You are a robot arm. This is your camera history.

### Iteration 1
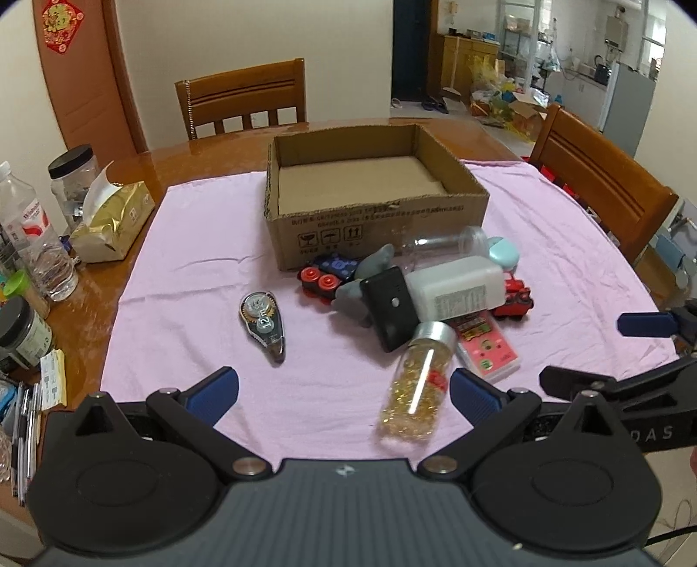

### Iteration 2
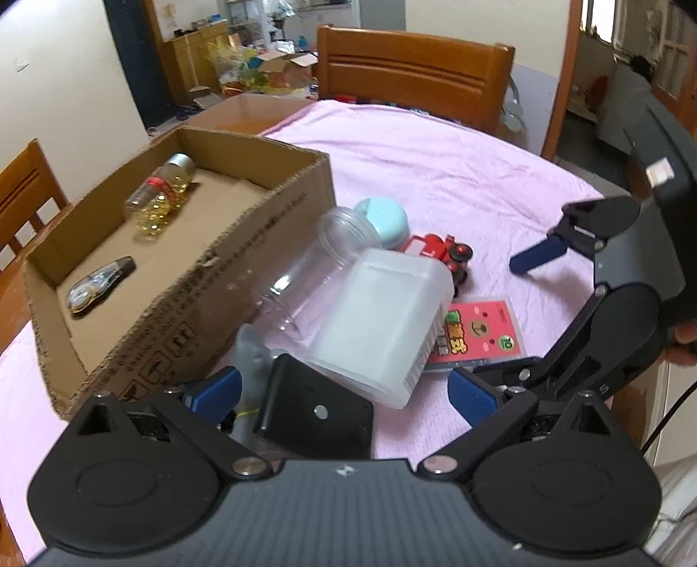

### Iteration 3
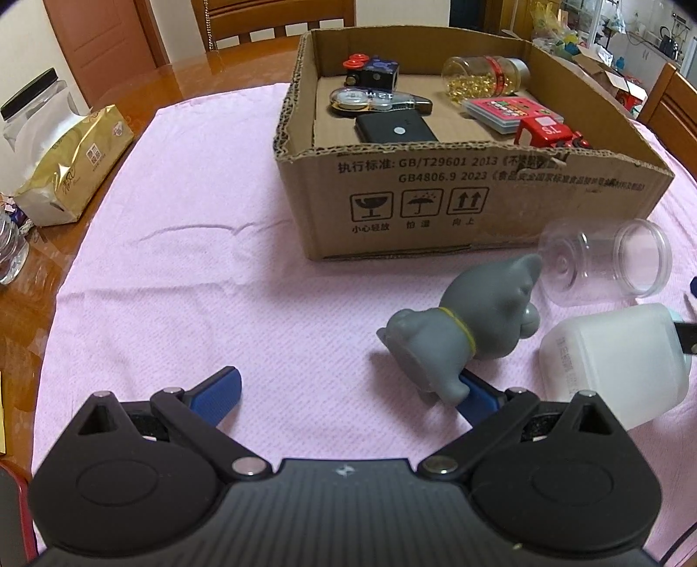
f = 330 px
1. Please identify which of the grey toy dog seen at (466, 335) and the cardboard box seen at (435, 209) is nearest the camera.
The grey toy dog
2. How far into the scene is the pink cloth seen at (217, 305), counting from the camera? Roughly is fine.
177 millimetres
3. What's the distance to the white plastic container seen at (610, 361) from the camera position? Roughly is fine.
105 millimetres
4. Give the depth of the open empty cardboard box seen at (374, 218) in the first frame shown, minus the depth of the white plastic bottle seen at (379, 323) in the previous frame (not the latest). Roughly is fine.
161 millimetres
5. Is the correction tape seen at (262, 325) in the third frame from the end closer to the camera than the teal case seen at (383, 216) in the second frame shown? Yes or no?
No
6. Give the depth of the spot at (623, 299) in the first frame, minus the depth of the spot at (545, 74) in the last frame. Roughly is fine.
91 millimetres
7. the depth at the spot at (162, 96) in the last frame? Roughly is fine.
350 millimetres
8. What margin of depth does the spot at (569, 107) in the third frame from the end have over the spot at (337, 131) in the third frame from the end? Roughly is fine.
2720 millimetres
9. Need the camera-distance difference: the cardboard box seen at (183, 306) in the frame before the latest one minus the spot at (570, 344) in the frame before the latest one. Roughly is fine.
36 millimetres
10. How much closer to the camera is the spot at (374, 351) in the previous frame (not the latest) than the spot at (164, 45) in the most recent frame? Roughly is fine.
1208 millimetres
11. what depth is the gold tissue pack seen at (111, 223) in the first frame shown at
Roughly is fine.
365 millimetres
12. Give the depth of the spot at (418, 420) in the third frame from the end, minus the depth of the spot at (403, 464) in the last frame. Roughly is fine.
162 millimetres
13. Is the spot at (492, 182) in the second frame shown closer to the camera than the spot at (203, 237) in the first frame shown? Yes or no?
Yes
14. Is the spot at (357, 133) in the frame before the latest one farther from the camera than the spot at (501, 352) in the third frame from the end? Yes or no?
Yes
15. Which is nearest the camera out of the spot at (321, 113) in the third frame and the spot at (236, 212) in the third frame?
The spot at (236, 212) in the third frame
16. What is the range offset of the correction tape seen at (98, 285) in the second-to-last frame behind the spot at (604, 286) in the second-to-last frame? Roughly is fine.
106 millimetres
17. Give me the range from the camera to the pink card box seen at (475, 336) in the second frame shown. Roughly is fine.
203 millimetres
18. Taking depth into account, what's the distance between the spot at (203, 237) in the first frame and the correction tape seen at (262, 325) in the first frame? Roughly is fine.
189 millimetres
